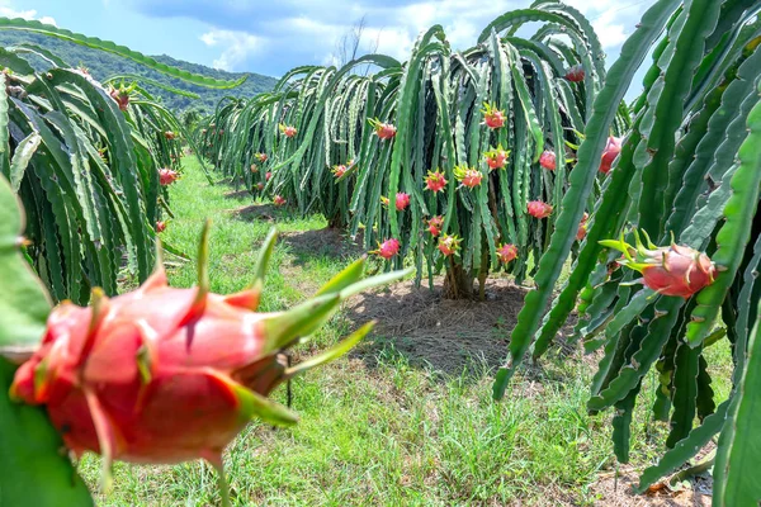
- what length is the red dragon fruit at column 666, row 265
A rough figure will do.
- Approx. 15 centimeters.
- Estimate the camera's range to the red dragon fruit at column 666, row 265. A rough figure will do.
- Approx. 89 centimeters.
